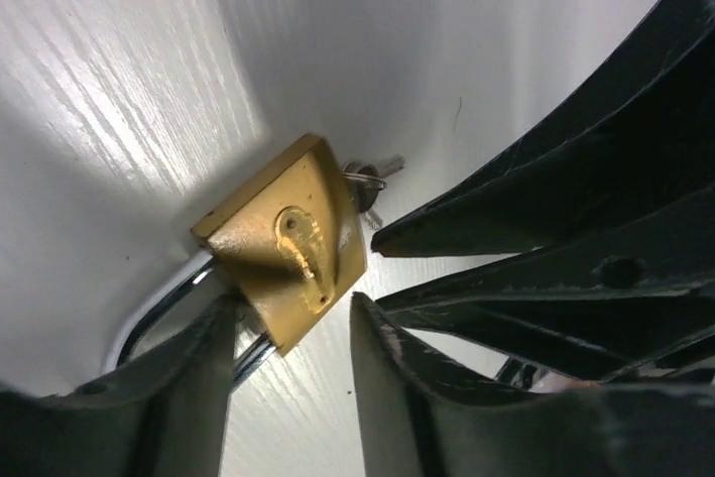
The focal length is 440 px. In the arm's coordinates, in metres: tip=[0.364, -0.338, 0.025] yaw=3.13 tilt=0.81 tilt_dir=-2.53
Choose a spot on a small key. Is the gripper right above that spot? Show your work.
Small key: at (366, 176)
Spot straight below the gripper: (291, 297)
Gap right in the picture ≈ 0.047 m
Gap up in the picture ≈ 0.032 m
Picture right, in the arm's axes = (cos(yaw), sin(yaw)) = (cos(3.13), sin(3.13)) = (-1.000, 0.012)
Picture up, in the arm's axes = (-sin(yaw), cos(yaw)) = (-0.012, -1.000)
Move = gap right · picture right + gap up · picture up = 0.047 · (-1.000, 0.012) + 0.032 · (-0.012, -1.000) = (-0.047, -0.031) m
Target = tip + move = (0.364, -0.338) + (-0.047, -0.031) = (0.317, -0.369) m
Distance to move = √((-0.047)² + (-0.031)²) = 0.056 m
Lined up (within 0.02 m)? 0.056 ≥ 0.02, so no
